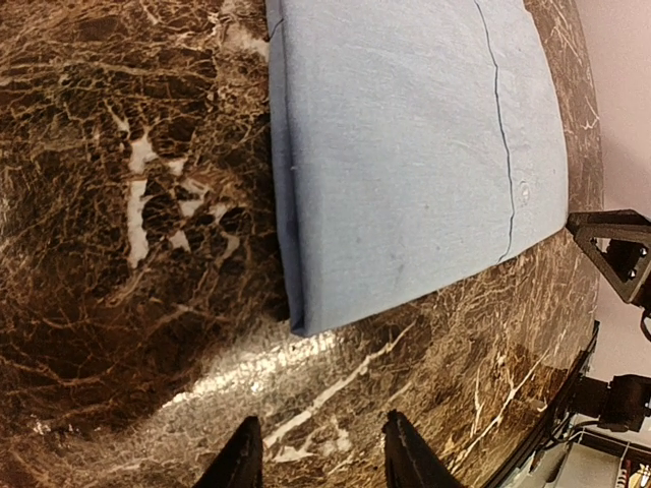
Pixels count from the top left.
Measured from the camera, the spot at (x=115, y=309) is 93 mm away.
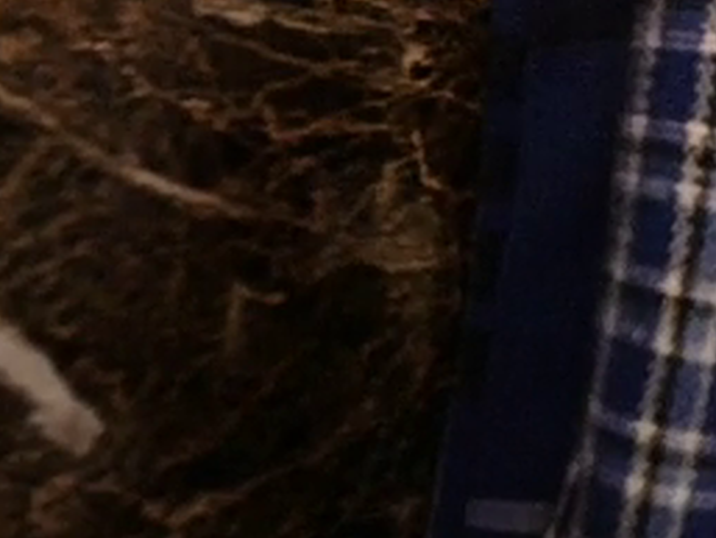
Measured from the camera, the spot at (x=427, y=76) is 99 mm away.
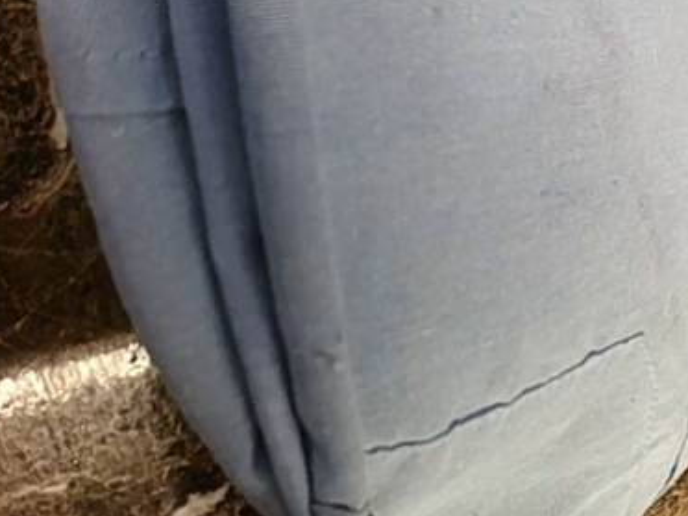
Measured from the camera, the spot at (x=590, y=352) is 167 mm away.
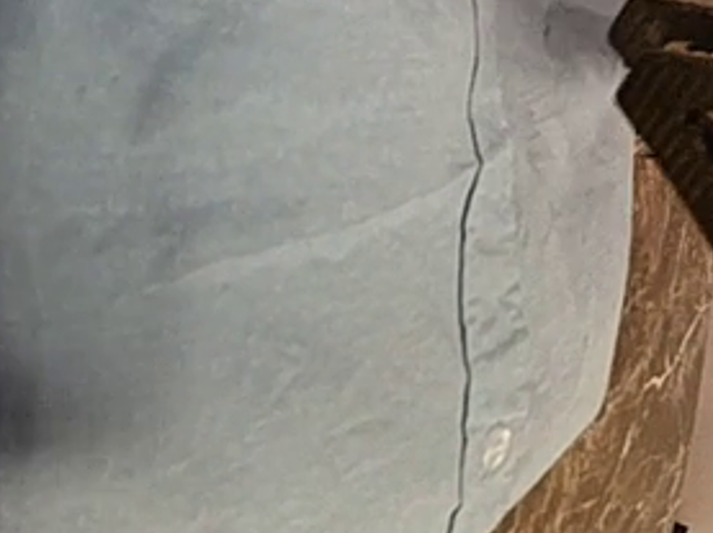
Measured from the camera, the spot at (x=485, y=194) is 204 mm away.
